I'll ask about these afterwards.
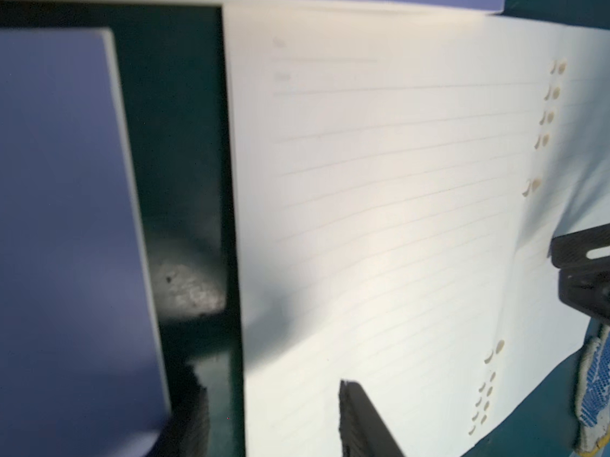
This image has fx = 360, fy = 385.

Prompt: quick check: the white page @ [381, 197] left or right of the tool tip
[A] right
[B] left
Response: A

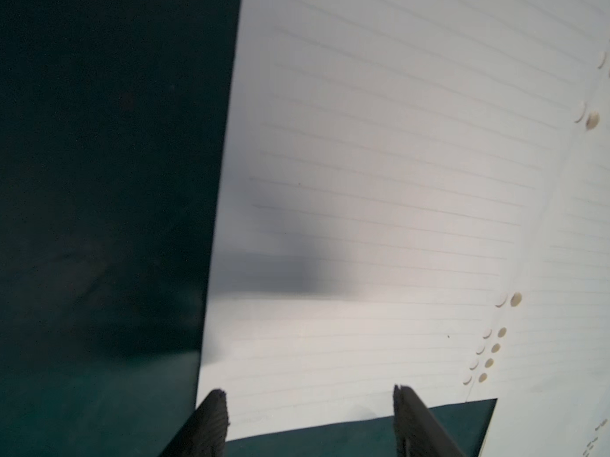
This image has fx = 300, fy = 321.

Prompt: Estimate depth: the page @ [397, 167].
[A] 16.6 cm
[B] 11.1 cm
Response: B

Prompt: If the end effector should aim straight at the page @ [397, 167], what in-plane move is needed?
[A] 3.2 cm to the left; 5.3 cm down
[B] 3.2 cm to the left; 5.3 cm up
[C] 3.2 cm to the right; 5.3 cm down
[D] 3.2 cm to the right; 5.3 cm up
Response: D

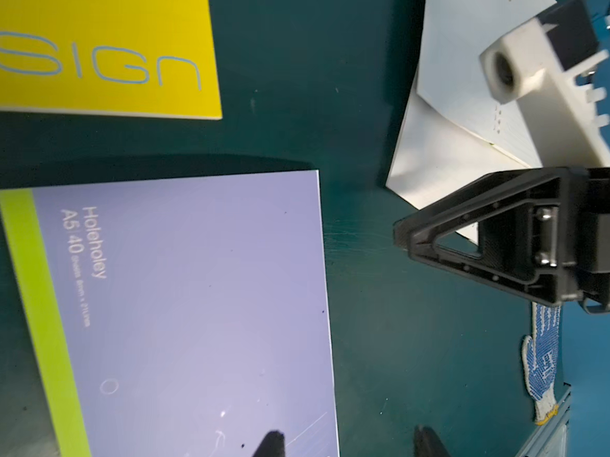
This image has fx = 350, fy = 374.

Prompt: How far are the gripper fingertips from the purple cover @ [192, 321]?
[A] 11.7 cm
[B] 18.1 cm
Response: A

